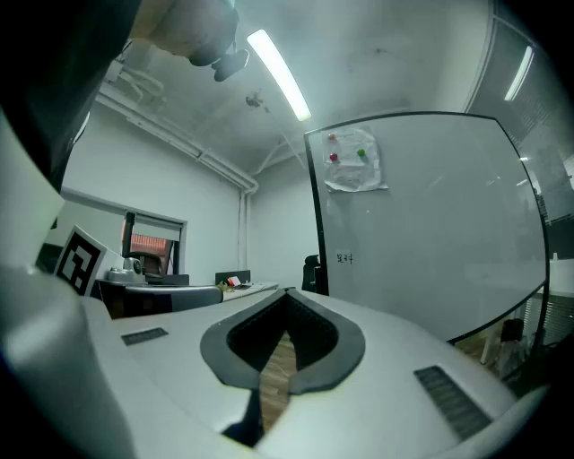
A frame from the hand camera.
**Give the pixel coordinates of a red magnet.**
(334,157)

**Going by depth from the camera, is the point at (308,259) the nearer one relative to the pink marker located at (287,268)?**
not in the image

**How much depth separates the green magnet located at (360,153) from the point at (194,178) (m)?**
approx. 1.6 metres

